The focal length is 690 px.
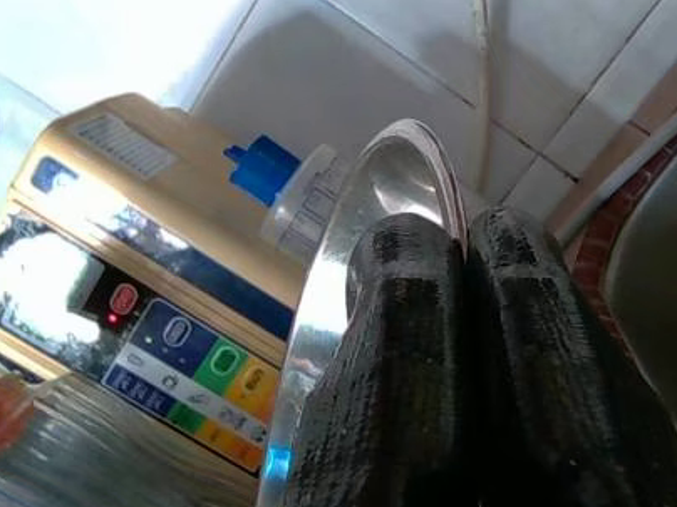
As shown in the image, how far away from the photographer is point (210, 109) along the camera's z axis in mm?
522

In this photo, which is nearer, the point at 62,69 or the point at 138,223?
the point at 138,223

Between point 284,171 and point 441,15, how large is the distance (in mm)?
204

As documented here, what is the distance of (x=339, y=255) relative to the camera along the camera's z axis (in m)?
0.213

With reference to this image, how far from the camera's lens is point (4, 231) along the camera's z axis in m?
0.369

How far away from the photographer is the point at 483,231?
0.094 metres

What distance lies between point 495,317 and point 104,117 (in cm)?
34.8

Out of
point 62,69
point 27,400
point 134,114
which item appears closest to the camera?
point 27,400

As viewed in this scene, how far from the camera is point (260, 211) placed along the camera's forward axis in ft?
1.266

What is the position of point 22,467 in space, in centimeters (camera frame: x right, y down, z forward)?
(-12.9, 8.8, 30.0)

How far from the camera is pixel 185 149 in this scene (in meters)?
0.408

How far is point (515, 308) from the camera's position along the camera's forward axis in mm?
71

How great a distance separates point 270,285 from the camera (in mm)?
354

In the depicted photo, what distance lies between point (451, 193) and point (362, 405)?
61mm

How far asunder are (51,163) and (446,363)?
329mm

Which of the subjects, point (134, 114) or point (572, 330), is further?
point (134, 114)

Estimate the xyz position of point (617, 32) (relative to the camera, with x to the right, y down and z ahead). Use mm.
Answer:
(199, -157, 450)

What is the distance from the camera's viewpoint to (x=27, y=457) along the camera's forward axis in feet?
0.993

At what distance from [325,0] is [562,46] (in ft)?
0.574

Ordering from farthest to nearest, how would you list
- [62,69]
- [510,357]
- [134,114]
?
1. [62,69]
2. [134,114]
3. [510,357]

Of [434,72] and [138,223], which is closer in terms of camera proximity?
[138,223]

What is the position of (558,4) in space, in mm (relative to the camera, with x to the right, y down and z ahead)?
(156, -177, 450)
